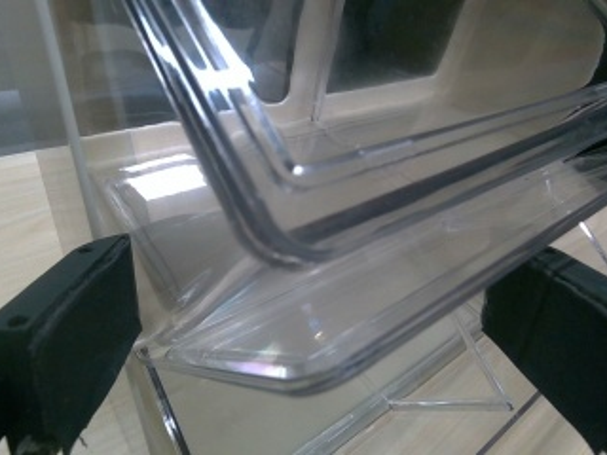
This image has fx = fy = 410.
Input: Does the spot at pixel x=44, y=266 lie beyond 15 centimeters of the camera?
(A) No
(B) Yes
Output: (B) Yes
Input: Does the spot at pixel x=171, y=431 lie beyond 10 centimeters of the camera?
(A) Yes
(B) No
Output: (A) Yes
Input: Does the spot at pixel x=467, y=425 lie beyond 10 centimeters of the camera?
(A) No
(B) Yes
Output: (B) Yes
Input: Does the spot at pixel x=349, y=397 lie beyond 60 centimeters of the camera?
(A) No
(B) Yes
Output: (A) No
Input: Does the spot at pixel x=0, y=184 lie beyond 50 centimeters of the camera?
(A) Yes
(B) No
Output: (B) No
